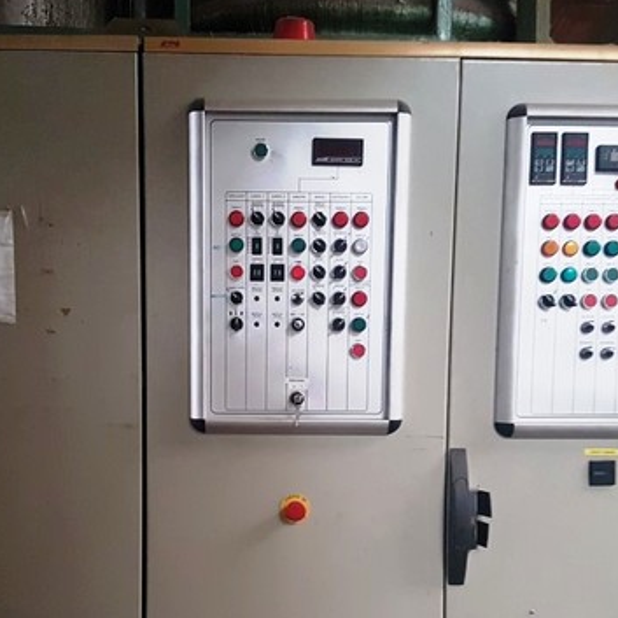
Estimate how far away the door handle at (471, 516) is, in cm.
179.6
